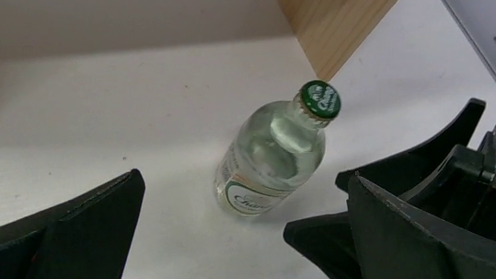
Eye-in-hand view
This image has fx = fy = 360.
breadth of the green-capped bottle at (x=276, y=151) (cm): 6.0
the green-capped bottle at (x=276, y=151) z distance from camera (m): 0.244
